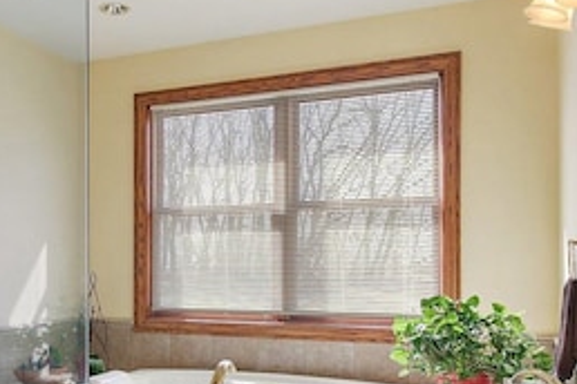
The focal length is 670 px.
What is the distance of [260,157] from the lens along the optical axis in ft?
13.7

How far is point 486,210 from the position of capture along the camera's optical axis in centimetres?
385

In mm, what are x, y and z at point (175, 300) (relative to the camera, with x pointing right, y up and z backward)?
(-723, -696, -4221)

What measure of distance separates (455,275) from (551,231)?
0.49m

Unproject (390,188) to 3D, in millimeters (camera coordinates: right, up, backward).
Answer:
(533, 2, -4011)

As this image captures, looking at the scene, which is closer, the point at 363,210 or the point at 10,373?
the point at 10,373

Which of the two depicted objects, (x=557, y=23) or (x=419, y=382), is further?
(x=419, y=382)

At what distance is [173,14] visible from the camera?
381 centimetres

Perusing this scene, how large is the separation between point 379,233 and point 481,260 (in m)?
0.54

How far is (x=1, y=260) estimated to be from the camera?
2520 mm

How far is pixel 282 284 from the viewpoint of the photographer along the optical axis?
13.4 feet

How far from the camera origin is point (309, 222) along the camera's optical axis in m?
4.08

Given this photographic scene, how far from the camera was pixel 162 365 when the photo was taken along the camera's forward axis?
13.4 ft

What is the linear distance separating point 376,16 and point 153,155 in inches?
60.6

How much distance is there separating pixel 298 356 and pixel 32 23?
231 centimetres

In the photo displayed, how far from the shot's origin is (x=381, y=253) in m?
3.97

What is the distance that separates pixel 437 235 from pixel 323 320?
0.77m

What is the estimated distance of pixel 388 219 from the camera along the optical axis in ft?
13.1

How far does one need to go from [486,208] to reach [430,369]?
1.17 meters

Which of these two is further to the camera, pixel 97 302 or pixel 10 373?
pixel 97 302

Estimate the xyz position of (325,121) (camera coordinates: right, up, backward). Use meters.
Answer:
(0.18, 0.39, -4.13)
